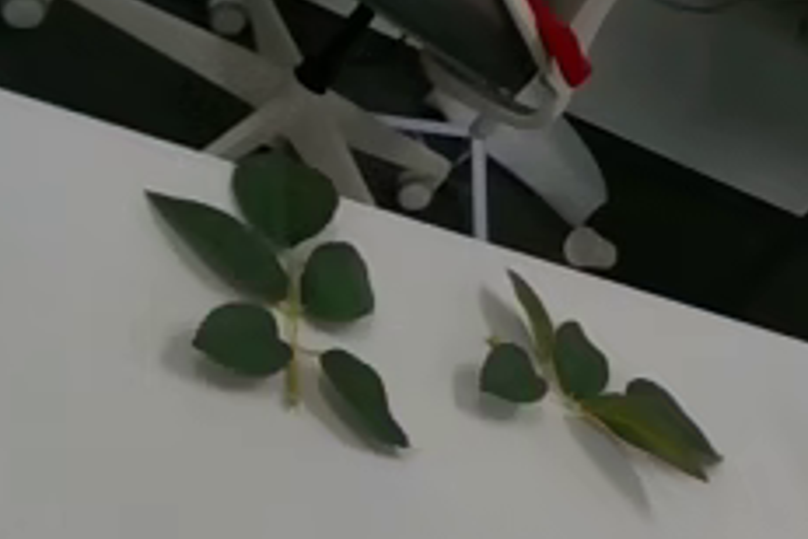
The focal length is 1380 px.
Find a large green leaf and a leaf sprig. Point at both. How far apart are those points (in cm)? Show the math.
Large green leaf: at (222, 246), depth ~ 49.5 cm
Leaf sprig: at (585, 376), depth ~ 60.8 cm
Offset in the image plane ~ 14.4 cm
Depth offset = 60.8 - 49.5 = 11.3 cm
Distance = sqrt(offset in the image plane**2 + depth offset**2) = sqrt(14.4**2 + 11.3**2) = 18.3 cm
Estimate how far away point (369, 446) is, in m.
0.483
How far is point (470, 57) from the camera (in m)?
1.606
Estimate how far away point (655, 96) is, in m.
2.850
